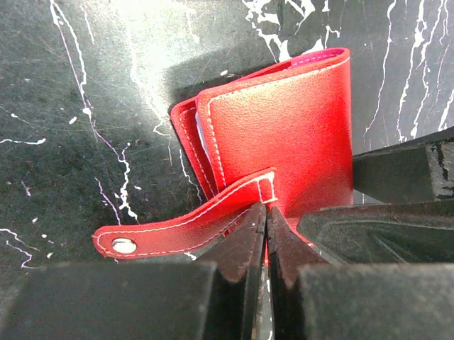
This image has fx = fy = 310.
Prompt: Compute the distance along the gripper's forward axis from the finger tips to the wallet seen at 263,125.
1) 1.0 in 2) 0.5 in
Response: 2) 0.5 in

